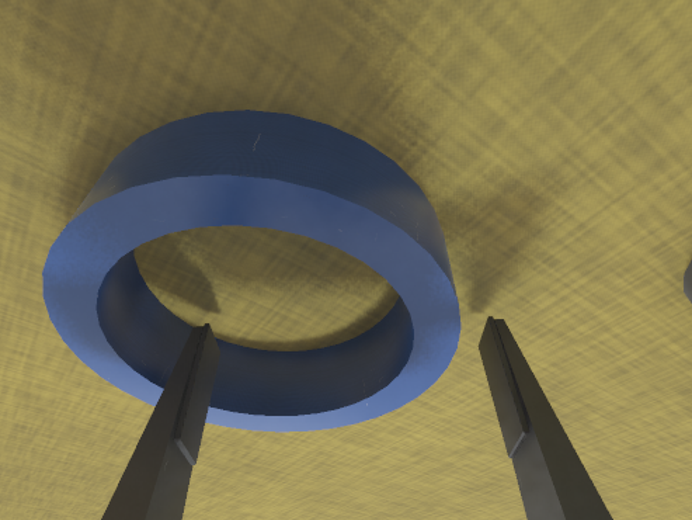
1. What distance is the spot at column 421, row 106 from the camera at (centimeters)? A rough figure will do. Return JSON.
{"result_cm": 9}
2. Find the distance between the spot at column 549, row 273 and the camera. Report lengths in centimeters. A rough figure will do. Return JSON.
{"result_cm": 12}
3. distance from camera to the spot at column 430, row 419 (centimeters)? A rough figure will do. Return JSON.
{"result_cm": 19}
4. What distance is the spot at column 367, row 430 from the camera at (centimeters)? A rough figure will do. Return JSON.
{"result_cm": 19}
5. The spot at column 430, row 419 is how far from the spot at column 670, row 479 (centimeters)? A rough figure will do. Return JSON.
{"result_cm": 15}
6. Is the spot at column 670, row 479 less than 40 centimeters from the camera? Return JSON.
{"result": true}
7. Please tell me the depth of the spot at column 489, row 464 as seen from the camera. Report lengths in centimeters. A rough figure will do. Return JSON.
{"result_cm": 22}
